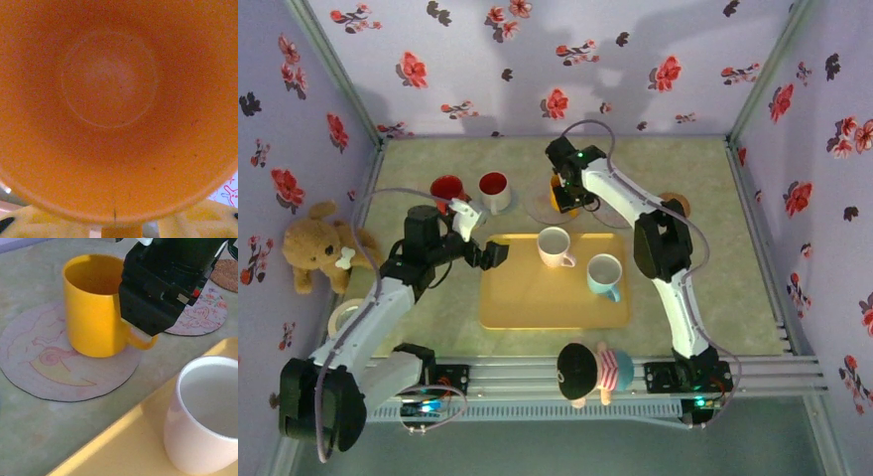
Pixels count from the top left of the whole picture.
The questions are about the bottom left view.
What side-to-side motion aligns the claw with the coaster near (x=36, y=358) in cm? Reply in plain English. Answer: The horizontal offset in the image from the tool tip to the coaster near (x=36, y=358) is 13.9 cm left.
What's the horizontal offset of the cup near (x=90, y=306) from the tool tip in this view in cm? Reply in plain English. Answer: The lateral move that lines the hand up with the cup near (x=90, y=306) is 6.1 cm left.
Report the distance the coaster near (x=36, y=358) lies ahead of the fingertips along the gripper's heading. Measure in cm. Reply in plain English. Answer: Along the gripper's pointing direction, the coaster near (x=36, y=358) lies ahead of the fingertips by 25.0 cm.
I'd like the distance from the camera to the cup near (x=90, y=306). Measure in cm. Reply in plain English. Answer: The camera sees the cup near (x=90, y=306) at a depth of 29.4 cm.
